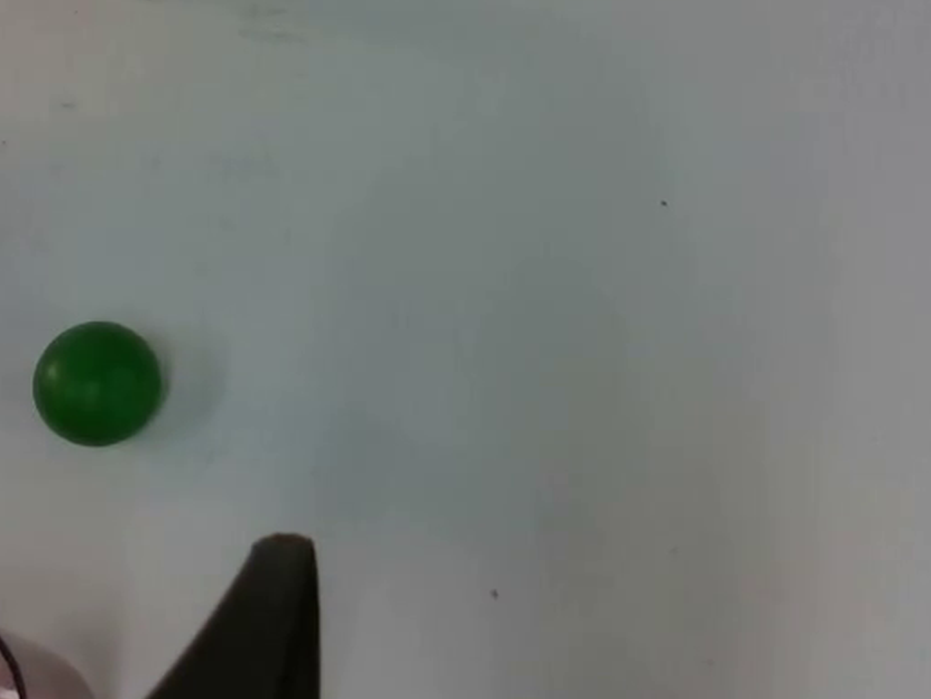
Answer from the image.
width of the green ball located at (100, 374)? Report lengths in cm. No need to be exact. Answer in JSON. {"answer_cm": 4}
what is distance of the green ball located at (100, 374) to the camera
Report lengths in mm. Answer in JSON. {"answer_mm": 383}
